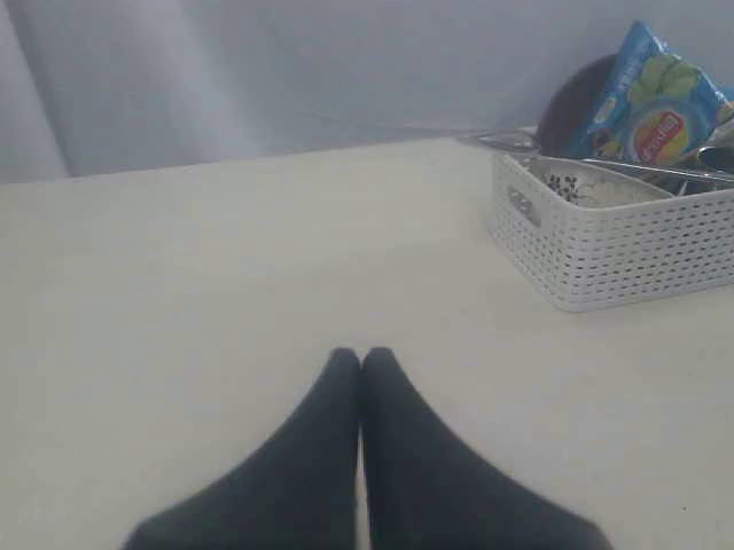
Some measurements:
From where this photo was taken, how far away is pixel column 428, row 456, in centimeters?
7.4 cm

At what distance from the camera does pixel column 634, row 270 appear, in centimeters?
41.9 cm

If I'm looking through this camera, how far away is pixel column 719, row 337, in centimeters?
39.3 cm

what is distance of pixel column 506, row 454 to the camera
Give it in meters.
0.319 m

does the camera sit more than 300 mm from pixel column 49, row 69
yes

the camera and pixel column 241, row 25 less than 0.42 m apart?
no

